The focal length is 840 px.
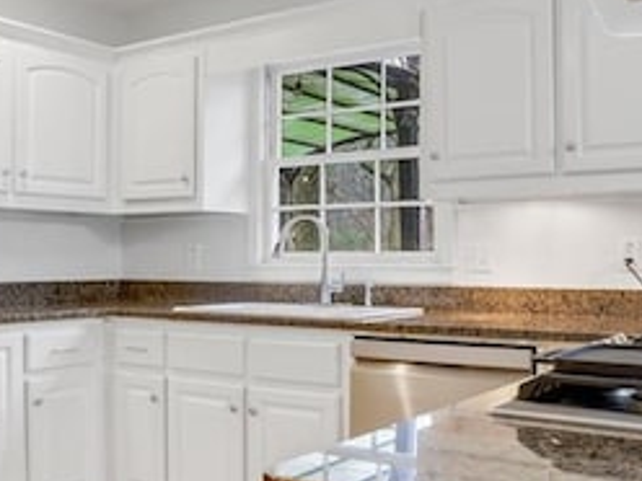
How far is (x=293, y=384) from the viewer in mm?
3083

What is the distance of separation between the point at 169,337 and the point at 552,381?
2.40 m

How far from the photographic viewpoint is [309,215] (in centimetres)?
400

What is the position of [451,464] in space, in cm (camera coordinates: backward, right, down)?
(-93, 15, 25)

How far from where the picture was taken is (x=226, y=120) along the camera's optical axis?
4.01 m

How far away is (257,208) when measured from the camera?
13.5 ft

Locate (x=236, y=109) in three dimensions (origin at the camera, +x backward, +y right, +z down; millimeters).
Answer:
(-4077, -402, -622)

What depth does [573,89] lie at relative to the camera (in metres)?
2.88

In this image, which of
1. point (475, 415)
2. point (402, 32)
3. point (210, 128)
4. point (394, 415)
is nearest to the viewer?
point (475, 415)

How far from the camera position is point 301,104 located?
412 centimetres

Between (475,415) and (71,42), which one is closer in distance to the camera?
(475,415)

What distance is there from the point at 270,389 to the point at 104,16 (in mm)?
2527

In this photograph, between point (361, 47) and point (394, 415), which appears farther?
point (361, 47)

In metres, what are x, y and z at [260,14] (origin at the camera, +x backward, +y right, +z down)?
(-4.05, -0.29, -1.07)

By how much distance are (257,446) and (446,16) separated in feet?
5.77

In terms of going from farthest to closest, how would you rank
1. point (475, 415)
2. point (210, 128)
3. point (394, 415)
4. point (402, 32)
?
1. point (210, 128)
2. point (402, 32)
3. point (394, 415)
4. point (475, 415)

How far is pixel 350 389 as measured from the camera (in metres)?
2.92

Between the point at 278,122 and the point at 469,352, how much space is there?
1903mm

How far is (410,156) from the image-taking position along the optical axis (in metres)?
3.71

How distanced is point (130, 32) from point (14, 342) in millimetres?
2083

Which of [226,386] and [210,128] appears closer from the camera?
[226,386]

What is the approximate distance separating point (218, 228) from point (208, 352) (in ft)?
3.33

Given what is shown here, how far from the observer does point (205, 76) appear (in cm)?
387
